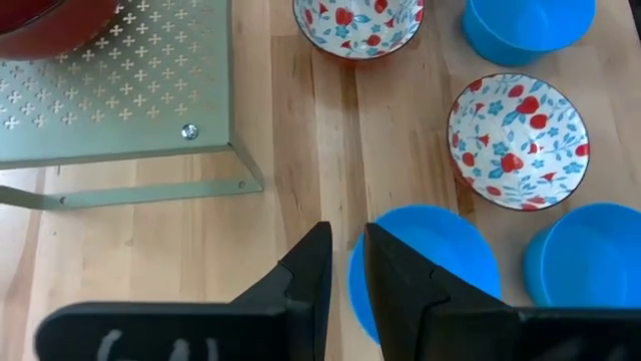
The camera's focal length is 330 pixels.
Work out how far pixel <526, 195> is from pixel <251, 294>. Give it in inches. -> It's about 11.8 in.
From this vantage point, how far off is pixel <271, 45> in inches? -> Estimated at 13.9 in.
What's the camera's distance to pixel <526, 195> in inches? -> Estimated at 11.3 in.
Who's farther from the camera here, pixel <459, 334> or pixel <335, 119>? -> My answer is pixel <335, 119>.
am i right that pixel <251, 294> is further from camera than pixel <453, 260>
Write 1 for yes and 0 for no. -> 0
Is it more than 8 in from the camera to pixel <57, 280>? Write 1 for yes and 0 for no. -> 1
